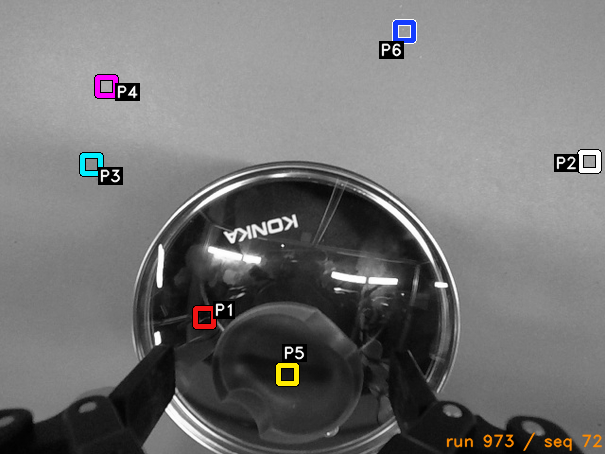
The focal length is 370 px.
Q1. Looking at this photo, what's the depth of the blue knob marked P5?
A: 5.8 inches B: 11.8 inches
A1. A

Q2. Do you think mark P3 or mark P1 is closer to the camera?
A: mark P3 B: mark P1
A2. B

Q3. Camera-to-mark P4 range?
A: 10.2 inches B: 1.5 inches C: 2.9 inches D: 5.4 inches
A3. A

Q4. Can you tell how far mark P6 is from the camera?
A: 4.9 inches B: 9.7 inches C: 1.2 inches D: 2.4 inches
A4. B

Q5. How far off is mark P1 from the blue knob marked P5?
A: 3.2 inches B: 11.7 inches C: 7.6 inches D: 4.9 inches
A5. A

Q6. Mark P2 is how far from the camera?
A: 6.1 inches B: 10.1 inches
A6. B

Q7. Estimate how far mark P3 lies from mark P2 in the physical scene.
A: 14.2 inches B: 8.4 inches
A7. A

